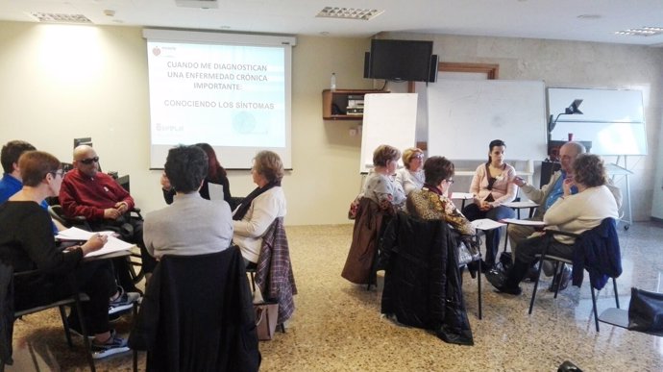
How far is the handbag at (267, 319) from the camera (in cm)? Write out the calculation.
Edges: (265, 302), (269, 340)
Actual size ≈ 22.8 cm
Apparent size = √((269 − 265)² + (340 − 302)²) = 38 px
Focal length ≈ 430 px
Depth = focal length × actual size ÷ apparent size = 430 × 22.8 ÷ 38 = 258.0 cm
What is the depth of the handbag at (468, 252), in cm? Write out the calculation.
Edges: (462, 241), (462, 266)
Actual size ≈ 17.5 cm
Apparent size = 266 − 241 = 25 px
Depth = focal length × actual size ÷ apparent size = 430 × 17.5 ÷ 25 = 301.0 cm
